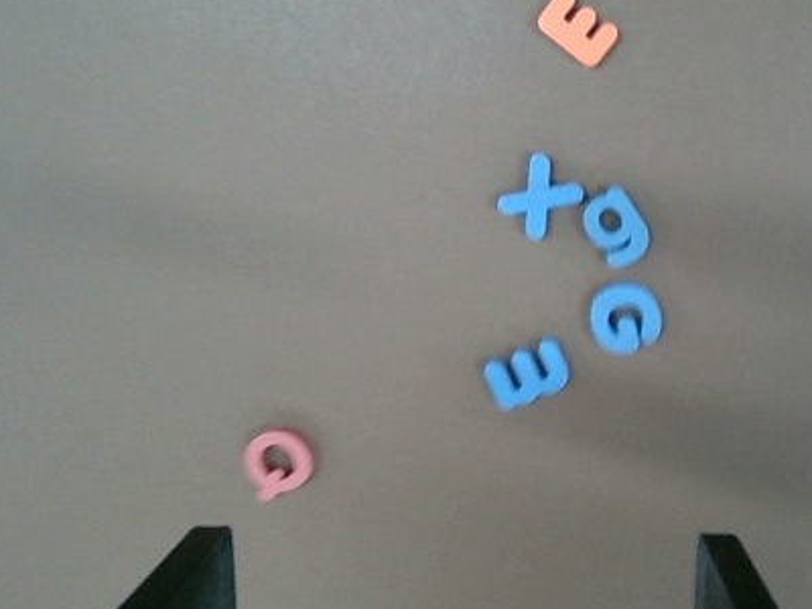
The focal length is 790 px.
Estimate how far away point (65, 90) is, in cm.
36.4
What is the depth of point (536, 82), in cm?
34.9
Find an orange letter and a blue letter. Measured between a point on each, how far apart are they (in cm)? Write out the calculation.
Orange letter: pixel (587, 41), depth: about 33.7 cm
Blue letter: pixel (624, 313), depth: about 36.6 cm
Gap across the image: about 12.0 cm
Depth gap = 36.6 - 33.7 = 2.9 cm
Distance = sqrt(gap across the image^2 + depth gap^2) = sqrt(12.0^2 + 2.9^2) = 12.3 cm
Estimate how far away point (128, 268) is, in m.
0.379
